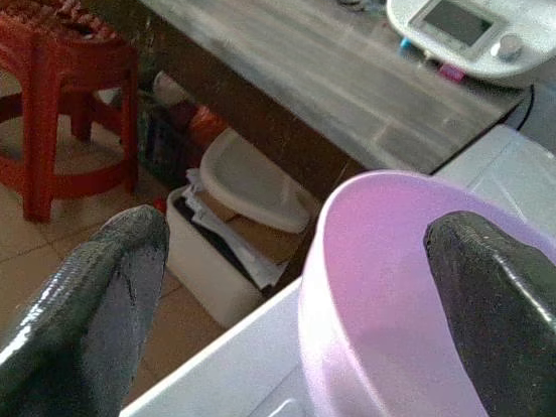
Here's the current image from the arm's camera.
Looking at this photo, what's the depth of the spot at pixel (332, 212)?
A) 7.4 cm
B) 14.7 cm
B)
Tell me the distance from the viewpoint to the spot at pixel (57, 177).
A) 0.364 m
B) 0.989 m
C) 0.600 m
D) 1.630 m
B)
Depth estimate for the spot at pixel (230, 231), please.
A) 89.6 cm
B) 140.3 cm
A)
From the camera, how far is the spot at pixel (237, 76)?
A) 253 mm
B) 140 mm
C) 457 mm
C)
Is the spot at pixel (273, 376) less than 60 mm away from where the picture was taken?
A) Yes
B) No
B)
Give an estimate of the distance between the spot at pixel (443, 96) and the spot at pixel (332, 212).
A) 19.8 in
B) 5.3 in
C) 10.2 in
A)
